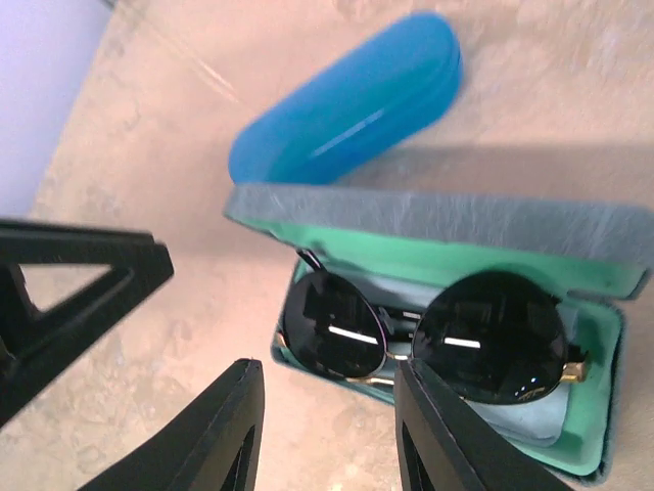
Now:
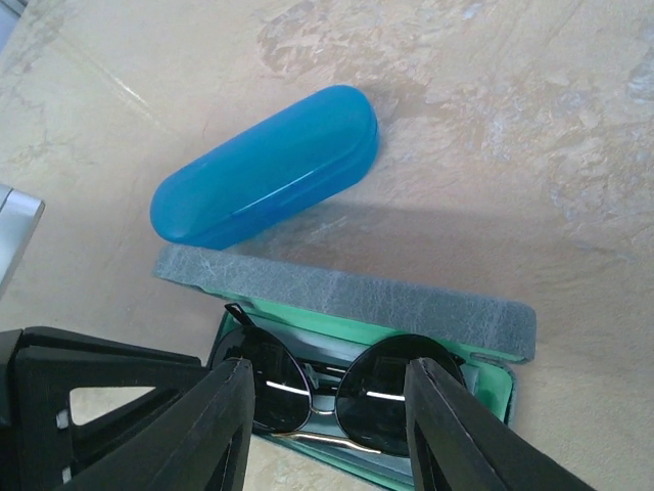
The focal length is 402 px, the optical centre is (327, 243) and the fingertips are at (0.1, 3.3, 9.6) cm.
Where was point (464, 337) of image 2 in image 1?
[563, 246]
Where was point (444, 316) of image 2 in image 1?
[536, 226]
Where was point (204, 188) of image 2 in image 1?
[279, 135]
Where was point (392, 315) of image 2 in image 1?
[475, 230]
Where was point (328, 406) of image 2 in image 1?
[404, 351]
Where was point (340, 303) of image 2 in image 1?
[415, 222]
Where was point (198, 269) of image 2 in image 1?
[268, 205]
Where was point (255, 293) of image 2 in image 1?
[325, 222]
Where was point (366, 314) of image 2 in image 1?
[444, 231]
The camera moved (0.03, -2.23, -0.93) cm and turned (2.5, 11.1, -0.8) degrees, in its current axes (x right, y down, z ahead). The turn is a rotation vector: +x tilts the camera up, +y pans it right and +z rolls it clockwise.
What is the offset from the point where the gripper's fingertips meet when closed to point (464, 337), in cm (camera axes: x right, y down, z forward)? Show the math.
Match in image 1: (563, 246)
Lens distortion: small
With the camera's turn undone = (563, 246) rotated by (-2.5, -11.1, 0.8) degrees = (468, 265)
Parallax in y = 265 - 337 = -72 px
Pixels from centre = 265 - 243 = 22 px
Depth = (focal length * move down - pixels from centre * move ahead) / parallax = (402 * (-2.23) - 22 * (-0.93)) / (-72) = (-896.46 - (-20.46)) / (-72) = -876 / (-72) = 12.2 cm
Right of the camera = (x - centre x) * depth / focal length = (464 - 327) * 12.2 / 402 = 4.2 cm
Down from the camera = (y - centre y) * depth / focal length = (337 - 243) * 12.2 / 402 = 2.9 cm
Offset = (right, down, depth) - fingertips = (4.2, 2.9, 12.2) - (0.1, 3.3, 9.6) = (4.1, -0.4, 2.6) cm
If I closed now, would that point be between the fingertips? no
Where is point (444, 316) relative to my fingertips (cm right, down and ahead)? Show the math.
Match in image 1: (536, 226)
Lens distortion: small
With the camera's turn undone = (536, 226) rotated by (-2.5, -11.1, 0.8) degrees = (445, 246)
Parallax in y = 246 - 316 = -70 px
Pixels from centre = 246 - 243 = 3 px
Depth = (focal length * move down - pixels from centre * move ahead) / parallax = (402 * (-2.23) - 3 * (-0.93)) / (-70) = (-896.46 - (-2.79)) / (-70) = -893.67 / (-70) = 12.8 cm
Right of the camera = (x - centre x) * depth / focal length = (444 - 327) * 12.8 / 402 = 3.7 cm
Down from the camera = (y - centre y) * depth / focal length = (316 - 243) * 12.8 / 402 = 2.3 cm
Offset = (right, down, depth) - fingertips = (3.7, 2.3, 12.8) - (0.1, 3.3, 9.6) = (3.6, -1.0, 3.2) cm
If I closed now, would that point be between the fingertips? no
